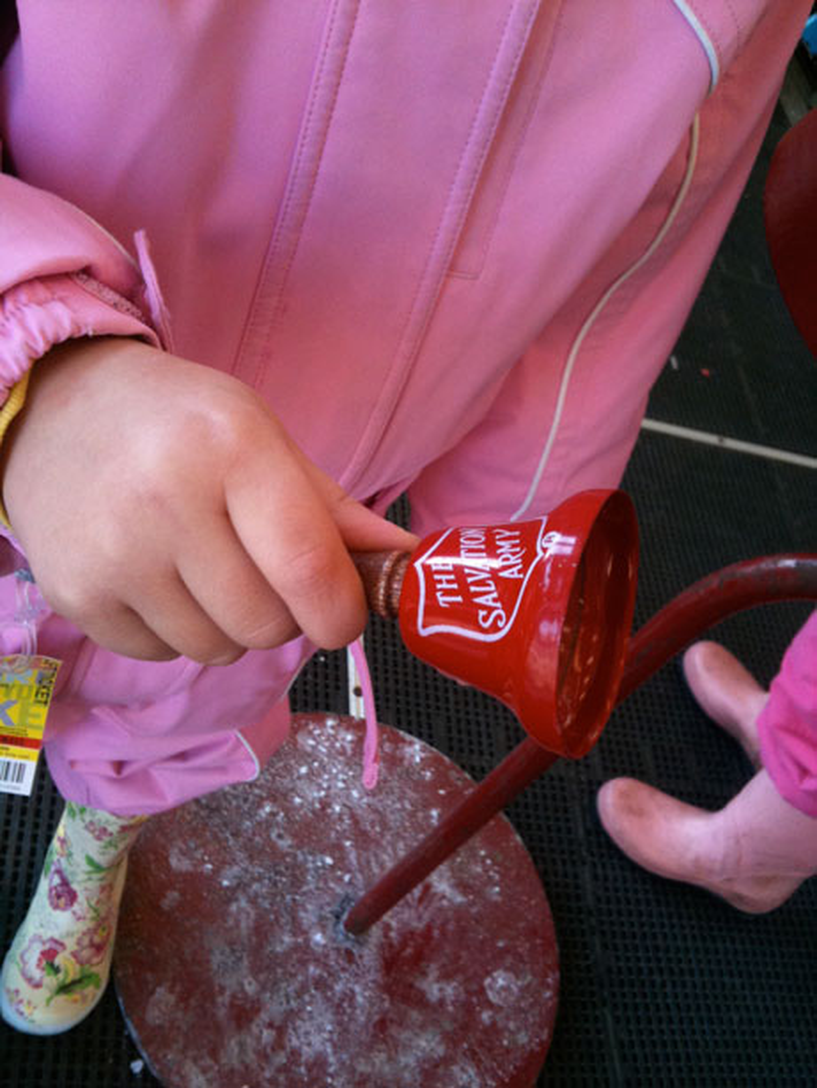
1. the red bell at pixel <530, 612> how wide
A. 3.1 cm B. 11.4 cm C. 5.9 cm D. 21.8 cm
C.
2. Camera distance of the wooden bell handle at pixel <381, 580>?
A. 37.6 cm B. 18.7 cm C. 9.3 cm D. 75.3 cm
A.
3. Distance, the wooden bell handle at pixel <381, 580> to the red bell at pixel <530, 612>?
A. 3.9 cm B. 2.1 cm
A.
